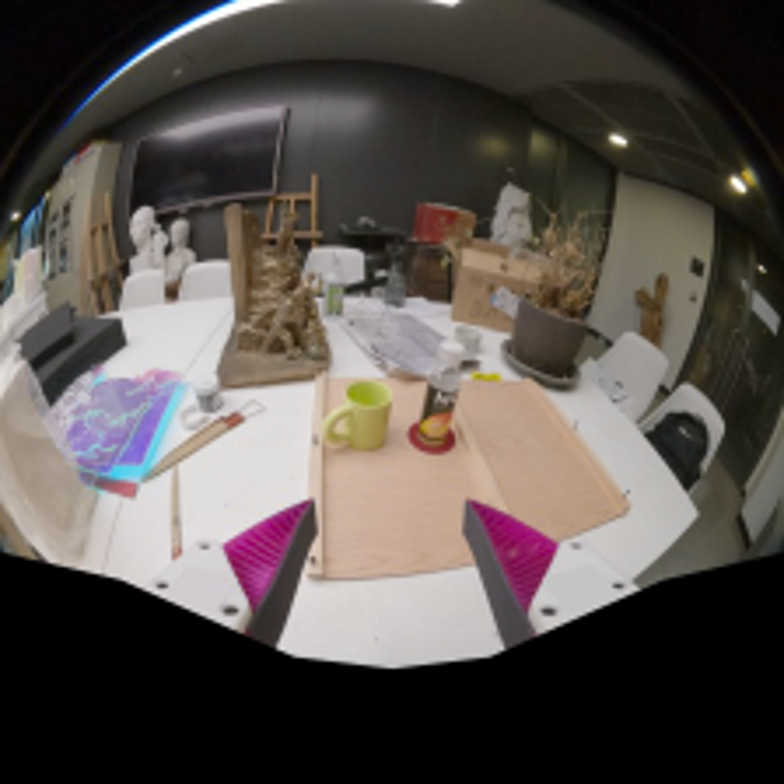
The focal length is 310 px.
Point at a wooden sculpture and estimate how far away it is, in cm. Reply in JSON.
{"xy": [278, 334], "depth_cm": 65.6}
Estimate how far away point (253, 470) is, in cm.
44.4
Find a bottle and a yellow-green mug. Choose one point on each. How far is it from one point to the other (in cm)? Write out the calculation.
Bottle: at (442, 386), depth ≈ 48.7 cm
Yellow-green mug: at (365, 411), depth ≈ 46.4 cm
Gap in the image plane ≈ 12.7 cm
Depth gap = 48.7 − 46.4 = 2.3 cm
Total distance = √(gap in the image plane² + depth gap²) = √(12.7² + 2.3²) = 12.9 cm
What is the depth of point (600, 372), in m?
1.47
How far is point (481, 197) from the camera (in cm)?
234.0
